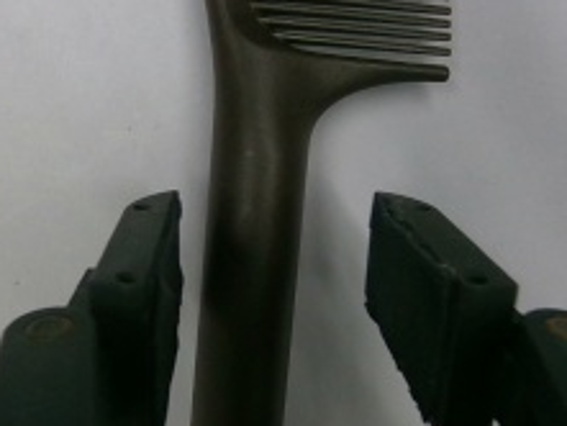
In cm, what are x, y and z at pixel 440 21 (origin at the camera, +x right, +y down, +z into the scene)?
(3.0, -3.7, 11.1)

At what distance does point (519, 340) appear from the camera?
69mm

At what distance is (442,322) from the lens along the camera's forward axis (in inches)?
2.88

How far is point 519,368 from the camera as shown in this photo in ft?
0.226

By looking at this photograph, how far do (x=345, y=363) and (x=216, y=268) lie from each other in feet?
0.125

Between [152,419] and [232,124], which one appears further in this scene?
[232,124]

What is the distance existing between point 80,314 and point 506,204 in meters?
0.091

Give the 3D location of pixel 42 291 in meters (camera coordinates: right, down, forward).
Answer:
(-0.053, 0.017, 0.118)

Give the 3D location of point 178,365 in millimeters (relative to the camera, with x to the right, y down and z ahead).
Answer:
(-21, 31, 112)

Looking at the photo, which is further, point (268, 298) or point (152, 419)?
point (268, 298)

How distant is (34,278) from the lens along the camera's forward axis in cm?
11.7

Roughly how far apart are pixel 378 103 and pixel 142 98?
49 millimetres

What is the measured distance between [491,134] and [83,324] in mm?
90

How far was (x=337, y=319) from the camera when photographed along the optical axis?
123 mm

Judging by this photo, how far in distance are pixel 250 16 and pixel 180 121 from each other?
26 millimetres

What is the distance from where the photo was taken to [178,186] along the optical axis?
0.116 metres

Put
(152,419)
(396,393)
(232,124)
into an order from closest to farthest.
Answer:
(152,419) < (232,124) < (396,393)

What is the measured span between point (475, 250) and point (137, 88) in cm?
7.3

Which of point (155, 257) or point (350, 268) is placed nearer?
point (155, 257)

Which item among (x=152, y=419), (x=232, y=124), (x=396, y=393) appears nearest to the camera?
(x=152, y=419)

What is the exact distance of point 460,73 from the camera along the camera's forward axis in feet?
0.383

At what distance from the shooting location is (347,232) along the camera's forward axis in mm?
120

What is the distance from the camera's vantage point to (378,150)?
0.118 m
